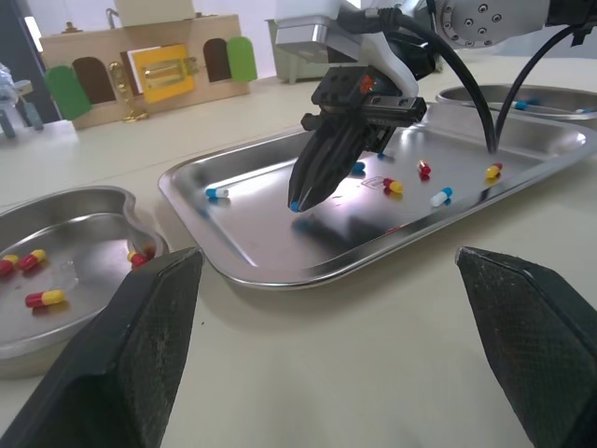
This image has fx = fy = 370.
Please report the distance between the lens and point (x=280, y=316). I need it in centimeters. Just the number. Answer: 17.1
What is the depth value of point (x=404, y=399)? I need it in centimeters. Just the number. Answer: 13.1
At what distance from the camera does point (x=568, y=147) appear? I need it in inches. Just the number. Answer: 11.0
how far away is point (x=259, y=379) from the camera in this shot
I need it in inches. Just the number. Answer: 5.7
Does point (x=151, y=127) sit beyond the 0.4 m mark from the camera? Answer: yes
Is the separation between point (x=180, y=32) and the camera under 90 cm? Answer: yes
